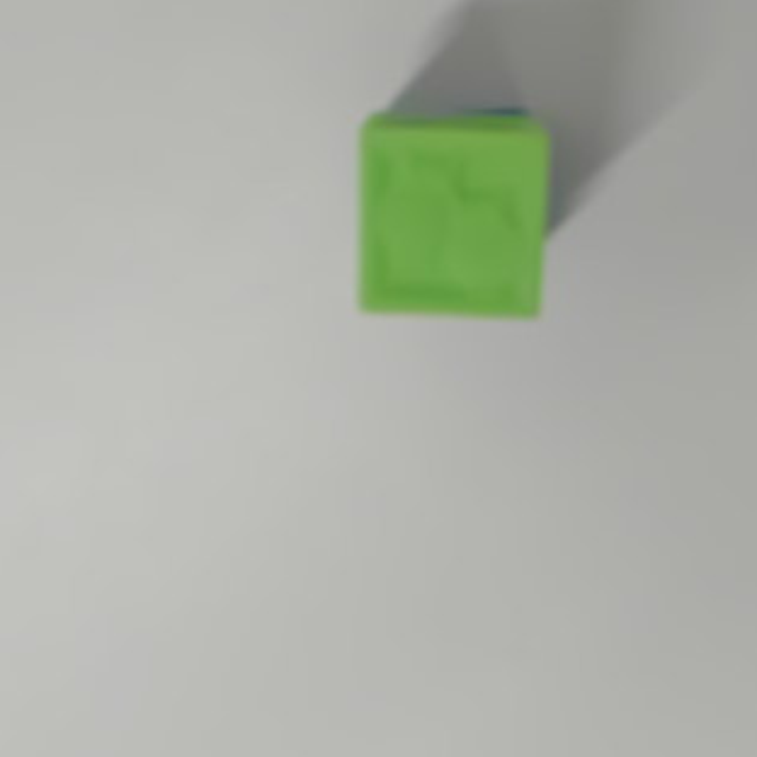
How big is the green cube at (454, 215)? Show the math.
Actual size ≈ 5.7 cm
Opposite edges: (454, 117), (454, 311)
Apparent size = 311 - 117 = 194 px
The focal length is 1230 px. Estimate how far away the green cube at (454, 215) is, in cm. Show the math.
Depth = focal length × actual size / apparent size = 1230 × 5.7 / 194 = 36.1 cm
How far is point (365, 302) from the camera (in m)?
0.36
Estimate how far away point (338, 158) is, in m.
0.45
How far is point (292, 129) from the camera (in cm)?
45.1
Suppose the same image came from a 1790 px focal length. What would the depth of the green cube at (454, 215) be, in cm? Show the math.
Depth = focal length × actual size / apparent size = 1790 × 5.7 / 194 = 52.6 cm
